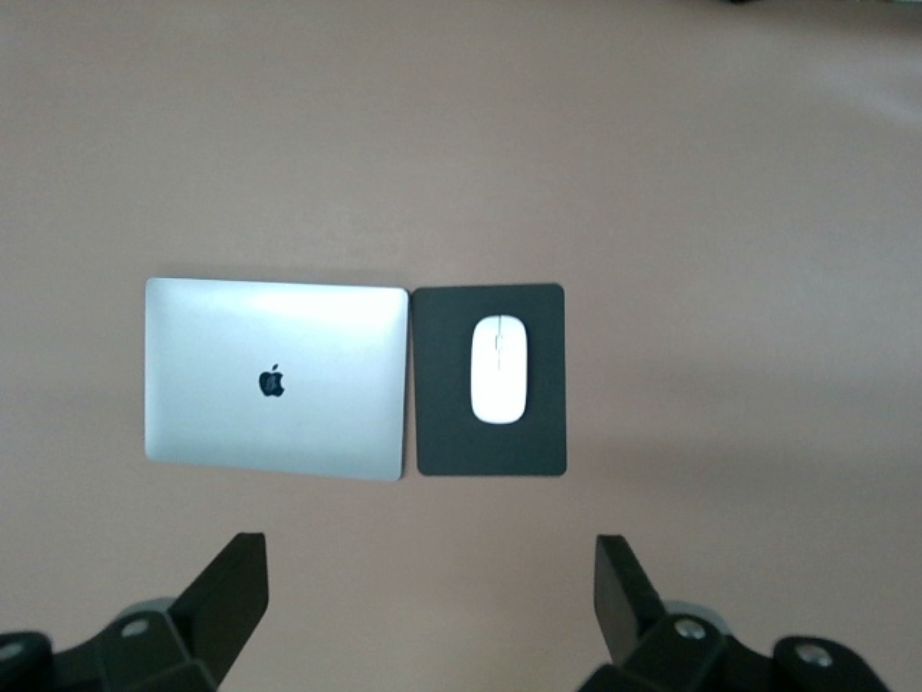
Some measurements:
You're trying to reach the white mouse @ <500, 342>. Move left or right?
Right, as far as I can tell.
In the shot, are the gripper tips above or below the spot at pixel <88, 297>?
In the shot, the gripper tips are below the spot at pixel <88, 297>.
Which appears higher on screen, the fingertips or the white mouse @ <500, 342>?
In the shot, the white mouse @ <500, 342> appears higher than the fingertips.
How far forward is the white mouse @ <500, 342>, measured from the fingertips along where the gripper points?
Around 429 mm forward.
